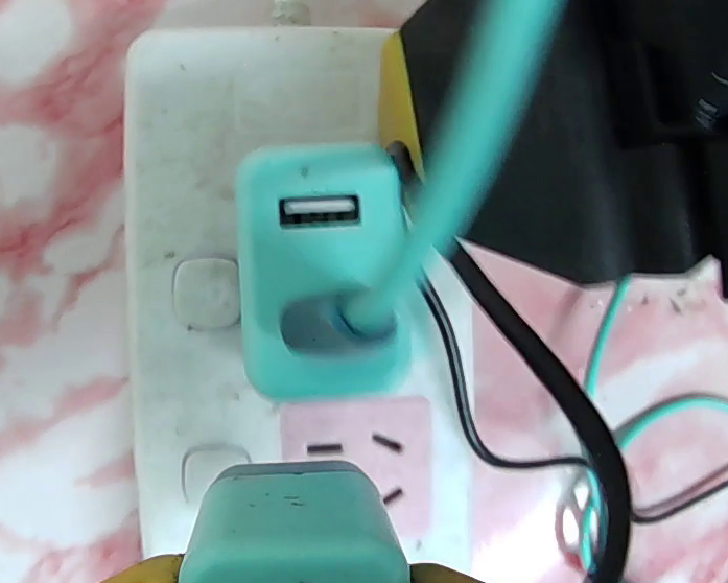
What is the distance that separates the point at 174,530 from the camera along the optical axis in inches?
5.78

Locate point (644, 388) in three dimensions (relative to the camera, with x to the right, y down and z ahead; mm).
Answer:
(87, 30, 204)

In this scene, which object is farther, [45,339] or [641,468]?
[641,468]

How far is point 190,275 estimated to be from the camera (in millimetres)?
148

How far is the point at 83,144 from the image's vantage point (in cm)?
17.2

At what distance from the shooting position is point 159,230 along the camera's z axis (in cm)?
14.7

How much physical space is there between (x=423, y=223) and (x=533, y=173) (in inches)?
0.74

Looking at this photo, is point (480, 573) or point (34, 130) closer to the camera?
point (34, 130)

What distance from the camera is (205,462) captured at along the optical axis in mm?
148

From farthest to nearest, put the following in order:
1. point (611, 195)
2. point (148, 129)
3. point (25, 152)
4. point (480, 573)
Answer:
point (480, 573) > point (25, 152) > point (148, 129) > point (611, 195)

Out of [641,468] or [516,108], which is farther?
[641,468]

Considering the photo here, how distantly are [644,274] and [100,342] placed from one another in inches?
5.21

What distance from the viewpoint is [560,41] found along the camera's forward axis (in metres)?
0.10

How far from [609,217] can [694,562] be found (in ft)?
0.56

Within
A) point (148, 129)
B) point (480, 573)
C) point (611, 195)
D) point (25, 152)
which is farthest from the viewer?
point (480, 573)

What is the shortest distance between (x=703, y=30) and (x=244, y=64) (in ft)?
0.34

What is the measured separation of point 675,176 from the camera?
93mm

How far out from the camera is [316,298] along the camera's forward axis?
113 mm

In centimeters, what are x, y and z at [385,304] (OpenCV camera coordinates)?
(0.3, 0.2, 11.0)

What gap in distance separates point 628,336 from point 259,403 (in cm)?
11.5

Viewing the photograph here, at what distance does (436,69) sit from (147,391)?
89 mm

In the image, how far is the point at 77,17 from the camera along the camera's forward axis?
171 mm

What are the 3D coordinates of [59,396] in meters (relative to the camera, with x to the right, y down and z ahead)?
(-0.079, 0.028, 0.170)
